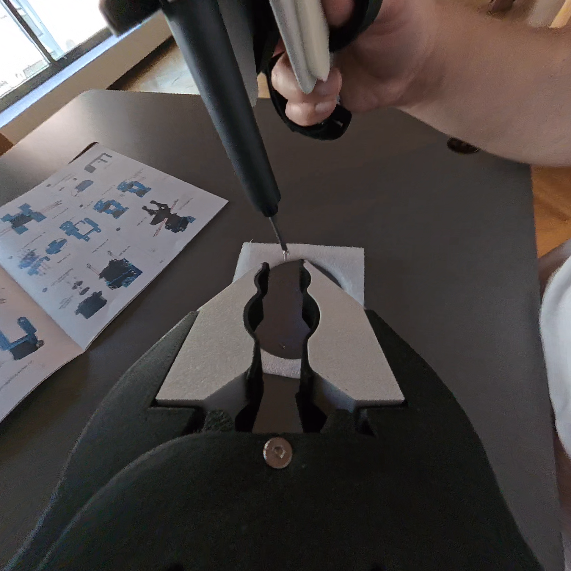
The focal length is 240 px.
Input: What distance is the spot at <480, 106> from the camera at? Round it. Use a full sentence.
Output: The z-distance from the camera to the spot at <480, 106> is 8 inches.
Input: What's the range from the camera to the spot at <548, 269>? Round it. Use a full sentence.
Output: As far as I can tell, the spot at <548, 269> is 8 inches from the camera.
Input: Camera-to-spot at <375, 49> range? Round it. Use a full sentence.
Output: Along the camera's viewing axis, the spot at <375, 49> is 6 inches out.
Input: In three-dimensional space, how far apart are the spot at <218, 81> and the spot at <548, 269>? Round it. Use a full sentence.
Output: Taking depth into account, the spot at <218, 81> and the spot at <548, 269> are 11 inches apart.
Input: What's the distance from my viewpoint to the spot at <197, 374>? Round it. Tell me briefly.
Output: The depth of the spot at <197, 374> is 3 inches.
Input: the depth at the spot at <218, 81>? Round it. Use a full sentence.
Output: The spot at <218, 81> lies at roughly 3 inches from the camera.
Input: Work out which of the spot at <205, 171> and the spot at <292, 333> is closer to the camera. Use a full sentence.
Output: Between the spot at <205, 171> and the spot at <292, 333>, the one closer to the camera is the spot at <292, 333>.
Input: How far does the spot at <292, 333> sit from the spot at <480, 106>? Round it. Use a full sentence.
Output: The actual distance between the spot at <480, 106> and the spot at <292, 333> is close to 10 inches.
